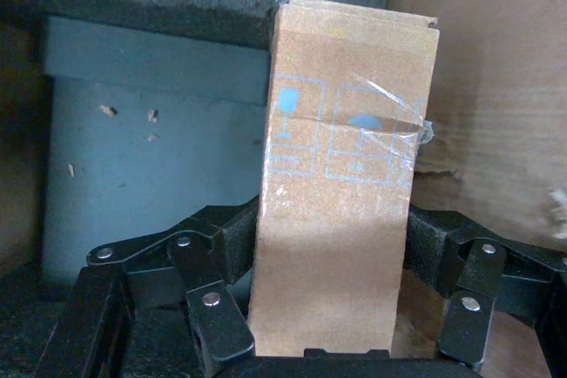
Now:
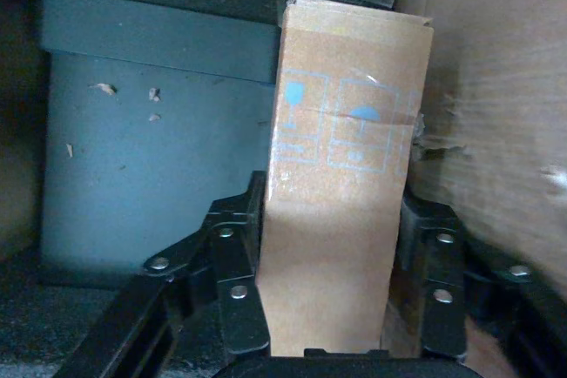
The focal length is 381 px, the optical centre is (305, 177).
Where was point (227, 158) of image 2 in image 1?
[223, 177]
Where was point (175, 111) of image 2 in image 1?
[173, 131]
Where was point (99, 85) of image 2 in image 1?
[100, 108]
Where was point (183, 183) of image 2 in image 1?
[180, 200]
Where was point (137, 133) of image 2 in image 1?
[136, 153]
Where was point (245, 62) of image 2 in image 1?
[239, 85]
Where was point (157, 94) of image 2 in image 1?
[155, 115]
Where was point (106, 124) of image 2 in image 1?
[106, 144]
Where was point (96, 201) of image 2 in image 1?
[96, 218]
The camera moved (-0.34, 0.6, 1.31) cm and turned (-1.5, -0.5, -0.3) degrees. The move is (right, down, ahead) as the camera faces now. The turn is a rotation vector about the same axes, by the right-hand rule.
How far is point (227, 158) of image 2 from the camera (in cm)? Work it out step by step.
Same point in image 1: (223, 177)
Lens distortion: small
Without the rotation = (223, 177) rotated by (1.5, 0.5, 0.3) degrees = (226, 167)
Shift in y = 167 - 158 = 9 px, too small to triangulate
Depth by eye ≈ 30.0 cm
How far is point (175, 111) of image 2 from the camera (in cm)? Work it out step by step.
Same point in image 1: (173, 131)
Lens distortion: small
Without the rotation = (173, 131) rotated by (1.5, 0.5, 0.3) degrees = (177, 120)
Shift in y = 120 - 111 = 9 px, too small to triangulate
Depth by eye ≈ 28.9 cm
